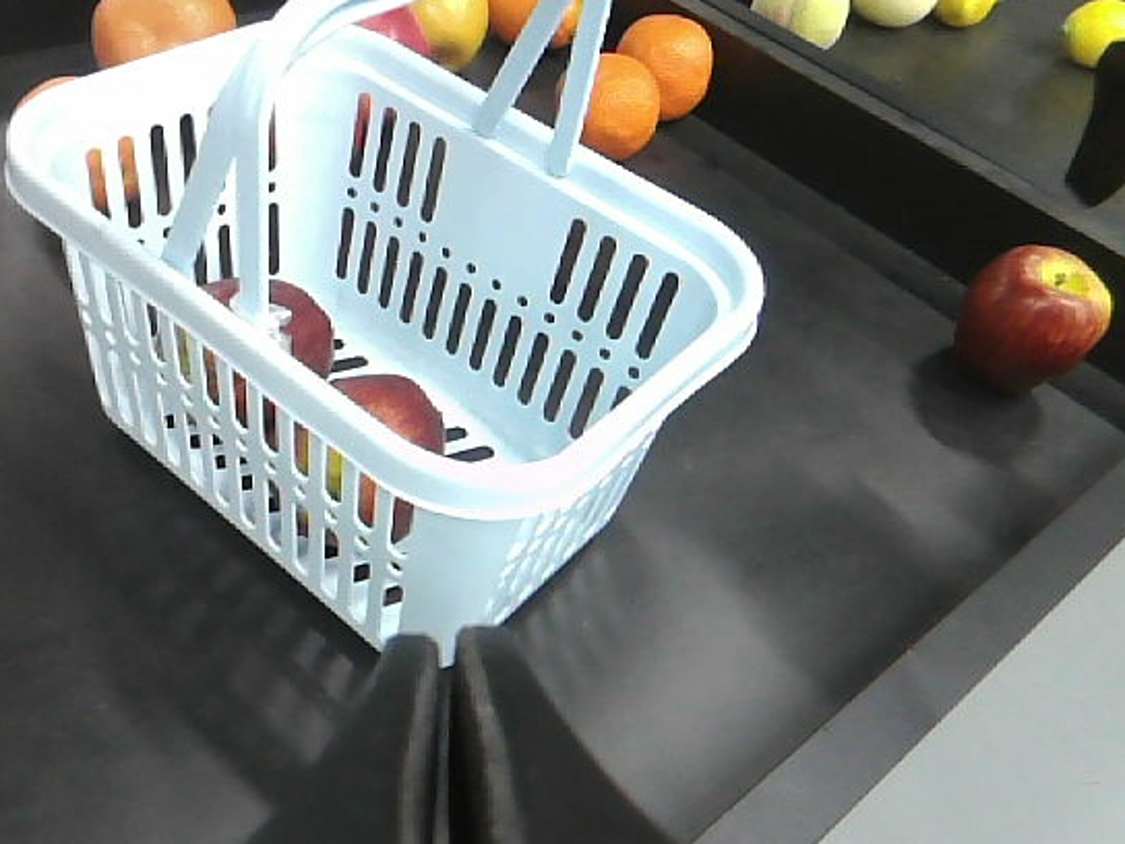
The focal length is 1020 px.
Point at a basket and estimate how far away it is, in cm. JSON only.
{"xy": [482, 259], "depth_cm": 49.3}
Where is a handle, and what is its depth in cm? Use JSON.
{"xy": [286, 44], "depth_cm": 28.3}
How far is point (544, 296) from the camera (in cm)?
47.9
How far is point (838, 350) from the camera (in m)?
0.625
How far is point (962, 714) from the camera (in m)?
0.414
